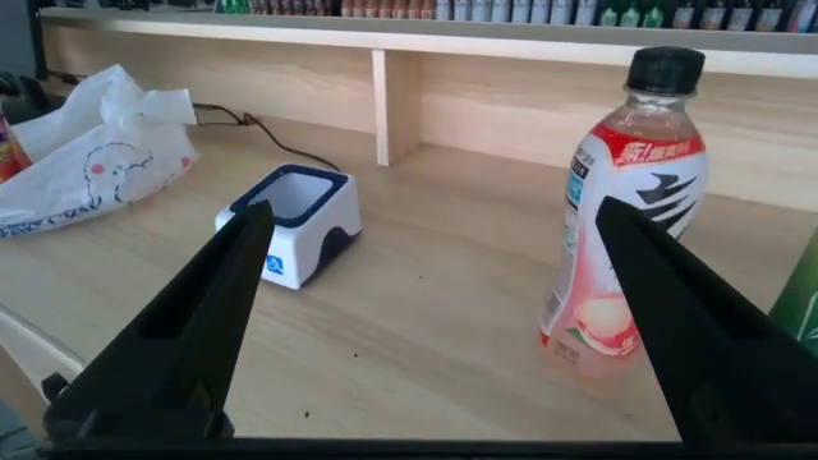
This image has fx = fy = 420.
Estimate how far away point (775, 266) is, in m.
0.382
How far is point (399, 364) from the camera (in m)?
0.309
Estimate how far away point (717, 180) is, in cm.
47.9
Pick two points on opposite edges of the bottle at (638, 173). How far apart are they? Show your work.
Actual span ≈ 19.4 cm
Edges: (567, 364), (686, 48)
Apparent span = √((686 − 567)² + (364 − 48)²) = 338 px
